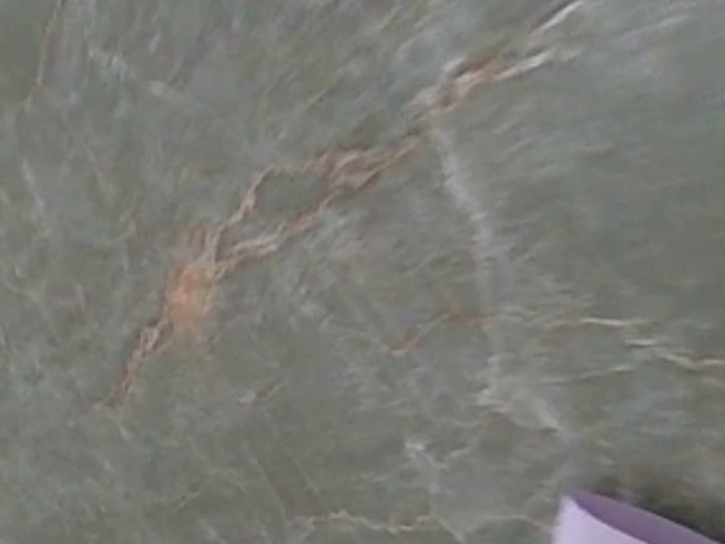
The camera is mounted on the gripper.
pixel (x=93, y=330) depth from viewpoint (mm): 199
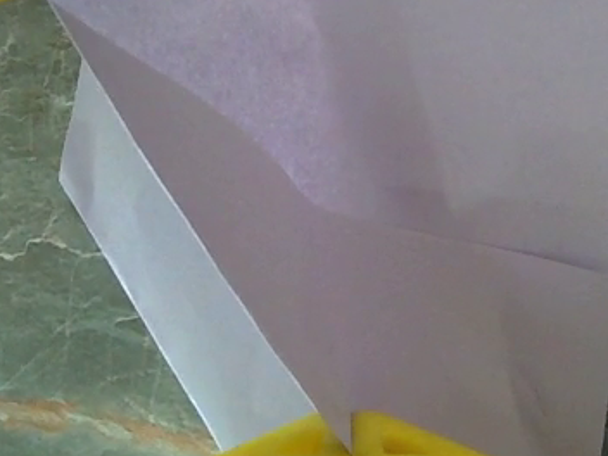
pixel (x=2, y=451) depth from viewpoint (mm): 129
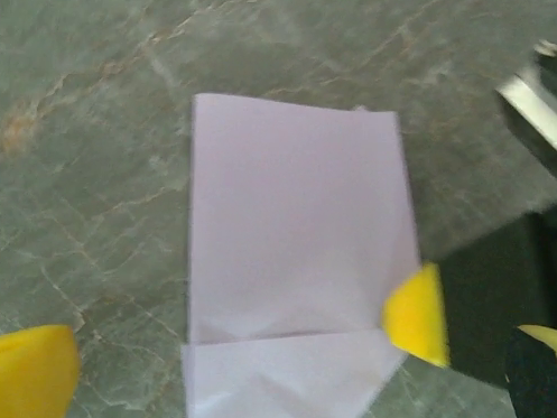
pixel (x=508, y=323) depth from viewpoint (mm): 134
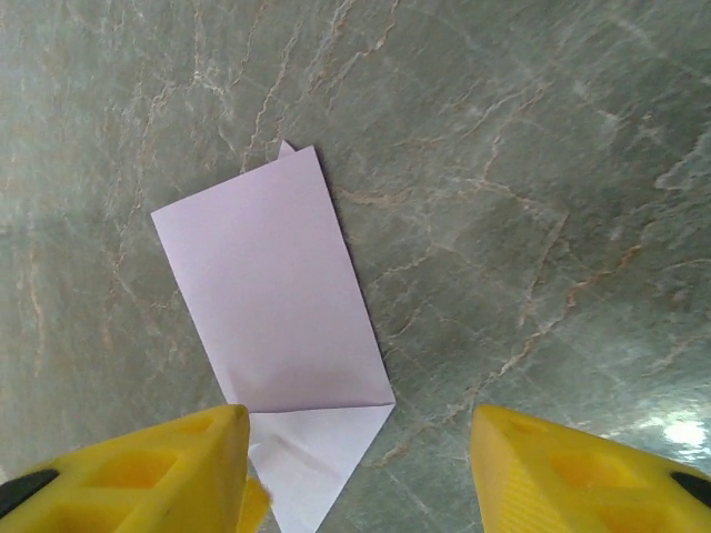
pixel (x=88, y=311) depth from viewpoint (mm): 301
